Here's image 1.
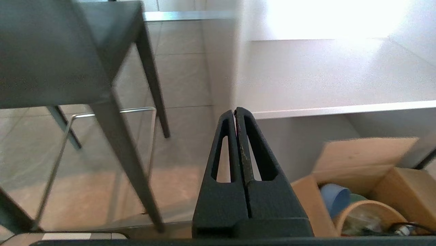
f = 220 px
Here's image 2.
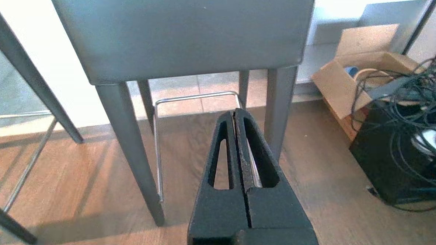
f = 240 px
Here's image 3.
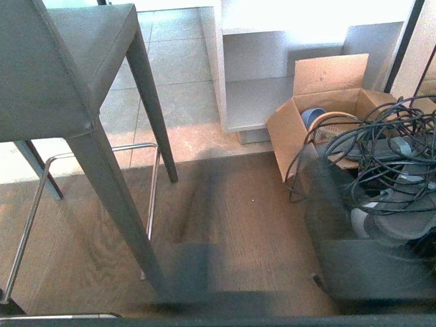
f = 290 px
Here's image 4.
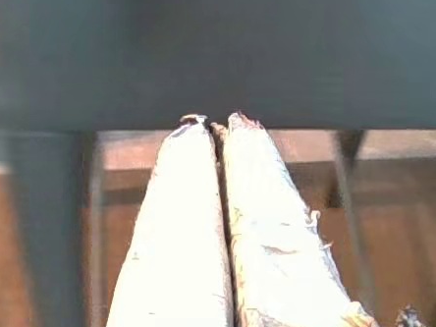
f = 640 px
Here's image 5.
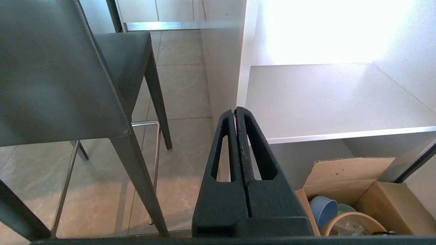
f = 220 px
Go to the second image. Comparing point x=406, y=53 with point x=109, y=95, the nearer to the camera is point x=109, y=95.
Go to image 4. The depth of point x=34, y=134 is 33.6 cm.
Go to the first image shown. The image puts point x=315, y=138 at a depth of 82.2 cm.
